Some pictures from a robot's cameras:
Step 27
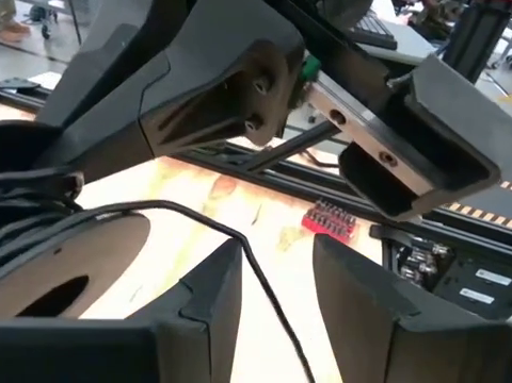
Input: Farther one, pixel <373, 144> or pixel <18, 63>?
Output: Pixel <18, 63>
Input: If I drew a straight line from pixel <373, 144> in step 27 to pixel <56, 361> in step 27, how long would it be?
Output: 90mm
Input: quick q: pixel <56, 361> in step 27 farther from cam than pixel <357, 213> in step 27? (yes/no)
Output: No
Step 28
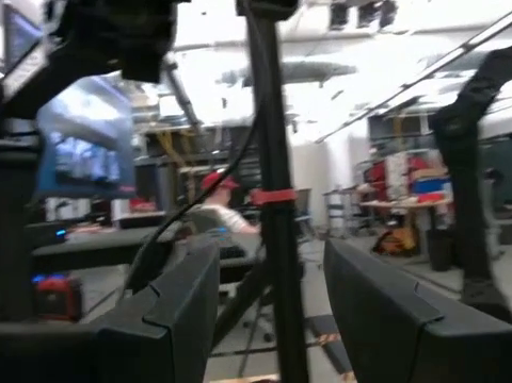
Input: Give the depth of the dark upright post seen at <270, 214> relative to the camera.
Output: 431mm
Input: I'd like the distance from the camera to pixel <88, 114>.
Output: 1026mm
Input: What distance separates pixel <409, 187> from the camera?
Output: 4709mm
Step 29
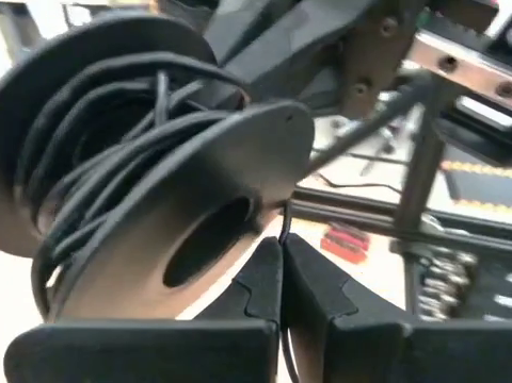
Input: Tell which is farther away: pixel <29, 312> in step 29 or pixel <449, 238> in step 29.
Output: Pixel <449, 238> in step 29
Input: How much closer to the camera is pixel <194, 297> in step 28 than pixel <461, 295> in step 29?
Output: 475mm
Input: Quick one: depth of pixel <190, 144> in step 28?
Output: 5250mm
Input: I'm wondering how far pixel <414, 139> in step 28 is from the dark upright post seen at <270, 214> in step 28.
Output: 5624mm
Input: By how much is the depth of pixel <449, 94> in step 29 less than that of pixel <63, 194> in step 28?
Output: 747mm
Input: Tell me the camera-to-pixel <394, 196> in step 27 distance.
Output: 108mm
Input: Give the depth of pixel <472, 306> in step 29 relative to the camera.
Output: 534mm
